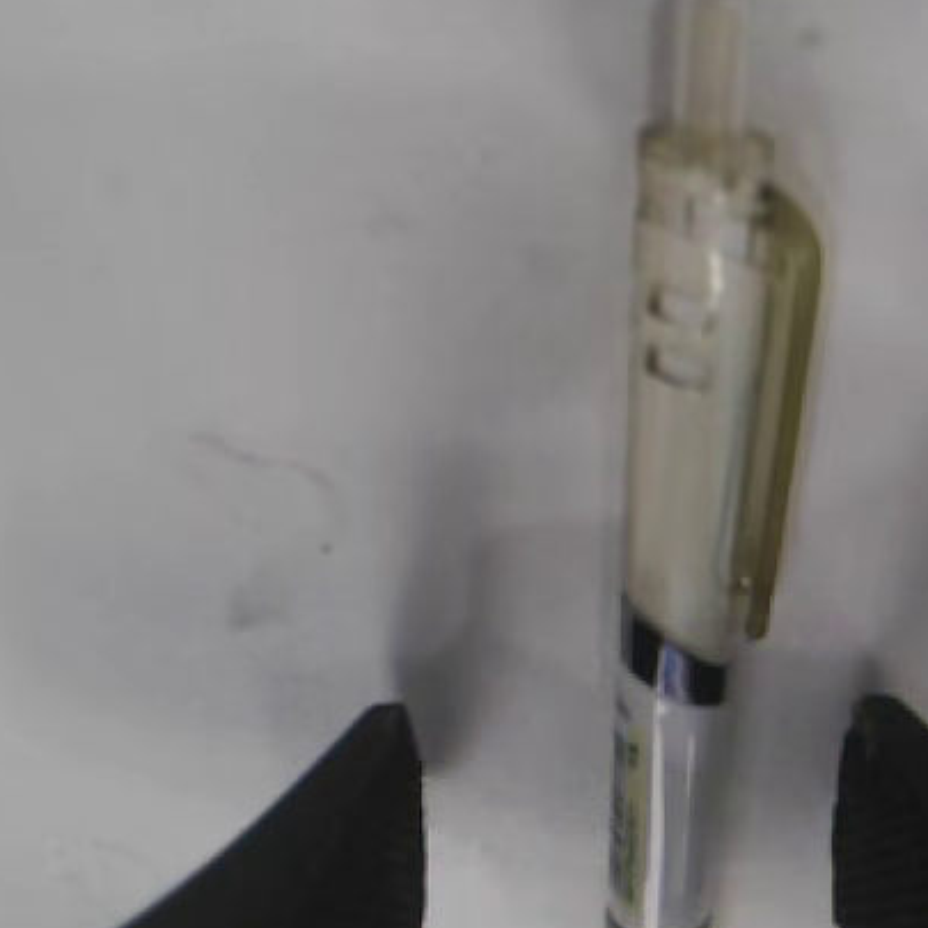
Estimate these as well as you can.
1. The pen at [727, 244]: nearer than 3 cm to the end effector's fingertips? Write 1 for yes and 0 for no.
0
